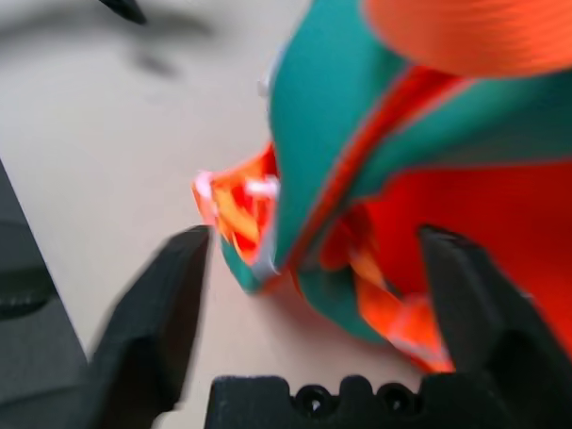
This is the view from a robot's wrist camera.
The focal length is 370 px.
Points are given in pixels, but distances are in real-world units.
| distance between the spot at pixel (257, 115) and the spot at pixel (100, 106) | 15.4 cm |
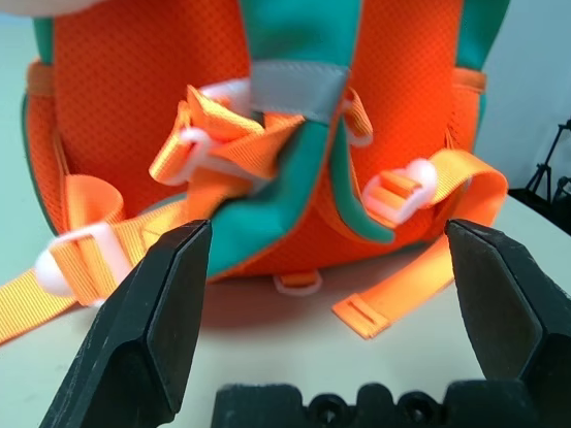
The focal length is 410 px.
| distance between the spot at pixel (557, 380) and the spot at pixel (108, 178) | 16.7 cm |
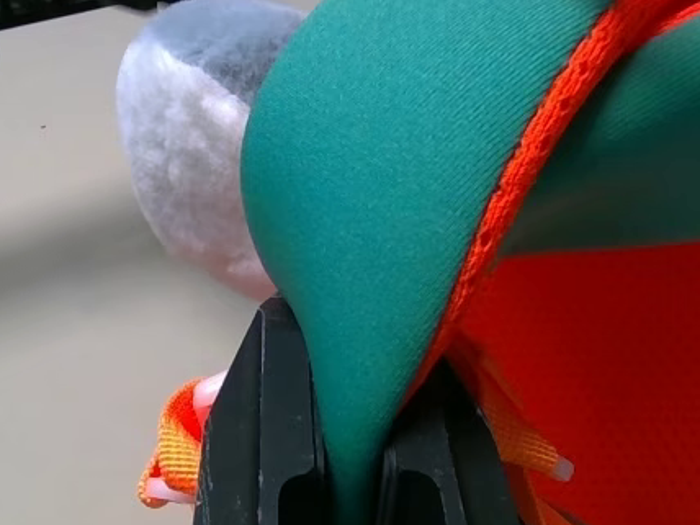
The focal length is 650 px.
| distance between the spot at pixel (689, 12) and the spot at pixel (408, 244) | 4.1 cm |
